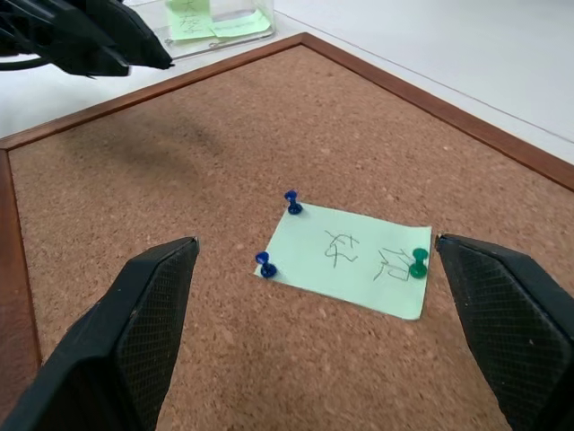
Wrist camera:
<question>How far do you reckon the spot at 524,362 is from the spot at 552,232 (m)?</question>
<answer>0.136 m</answer>
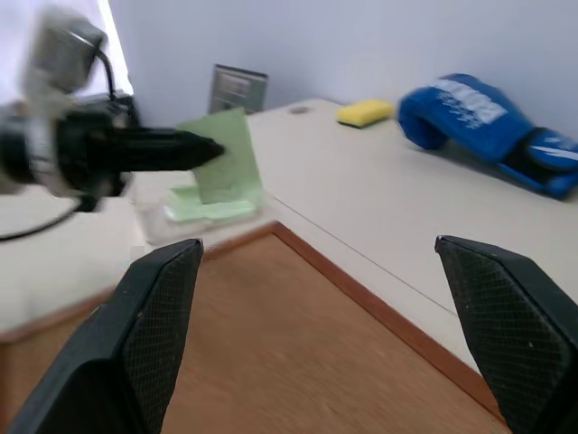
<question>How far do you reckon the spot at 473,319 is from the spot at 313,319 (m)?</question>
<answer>0.217 m</answer>
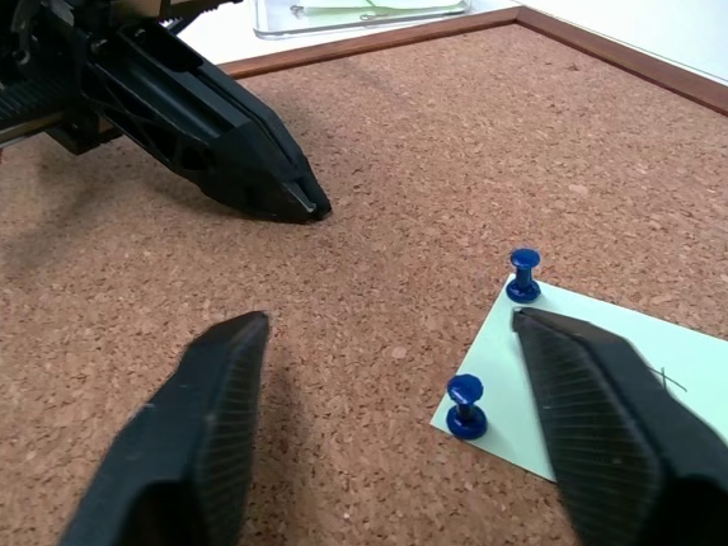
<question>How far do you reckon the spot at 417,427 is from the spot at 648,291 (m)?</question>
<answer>0.070 m</answer>
